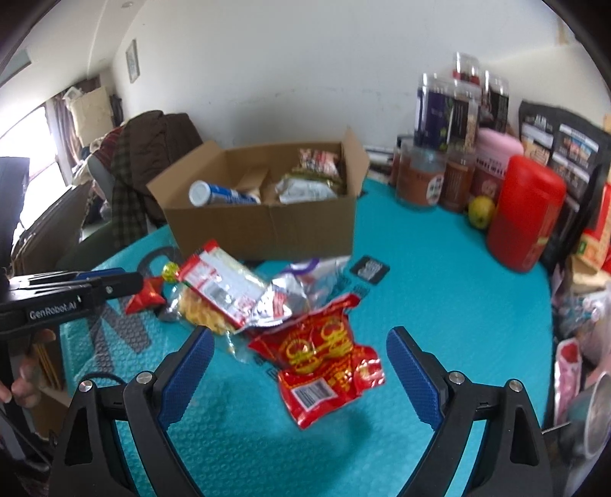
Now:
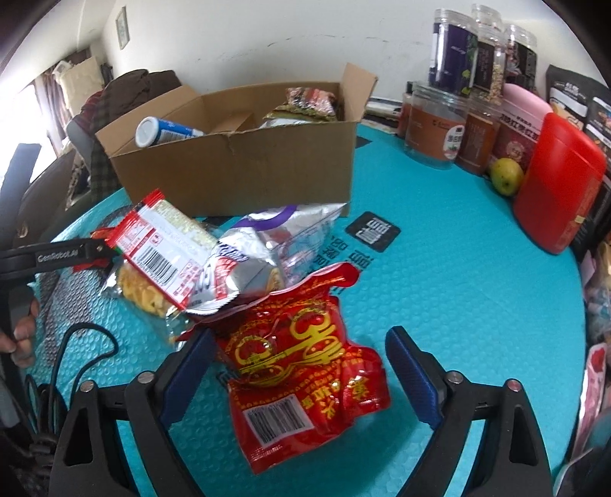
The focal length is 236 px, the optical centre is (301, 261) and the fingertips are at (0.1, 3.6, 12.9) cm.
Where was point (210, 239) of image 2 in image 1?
[258, 279]
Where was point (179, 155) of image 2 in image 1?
[229, 215]
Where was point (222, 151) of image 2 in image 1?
[263, 216]
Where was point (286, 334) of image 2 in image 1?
[317, 338]
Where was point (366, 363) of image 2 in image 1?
[367, 355]
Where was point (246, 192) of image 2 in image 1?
[279, 244]
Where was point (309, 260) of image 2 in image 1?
[327, 293]
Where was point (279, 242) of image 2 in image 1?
[308, 283]
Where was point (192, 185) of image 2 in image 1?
[236, 237]
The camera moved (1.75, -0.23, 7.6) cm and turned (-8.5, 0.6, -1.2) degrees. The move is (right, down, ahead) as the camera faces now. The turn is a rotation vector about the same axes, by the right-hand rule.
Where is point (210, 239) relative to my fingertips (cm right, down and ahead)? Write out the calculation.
Same point in image 1: (258, 279)
Lens distortion: too large to triangulate
Estimated depth ≈ 15.0 cm
Right of the camera ≈ -6.1 cm
Down from the camera ≈ -1.5 cm
Offset = (right, down, depth) − fingertips = (-6.1, -1.5, 15.0) − (0.1, 3.6, 12.9) = (-6.2, -5.1, 2.1) cm
Between the fingers? no
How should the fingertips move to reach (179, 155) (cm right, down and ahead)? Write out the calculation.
Same point in image 1: (229, 215)
Lens distortion: too large to triangulate
Estimated depth ≈ 15.5 cm
Right of the camera ≈ -9.6 cm
Down from the camera ≈ -8.4 cm
Offset = (right, down, depth) − fingertips = (-9.6, -8.4, 15.5) − (0.1, 3.6, 12.9) = (-9.7, -12.0, 2.6) cm
Between the fingers? no
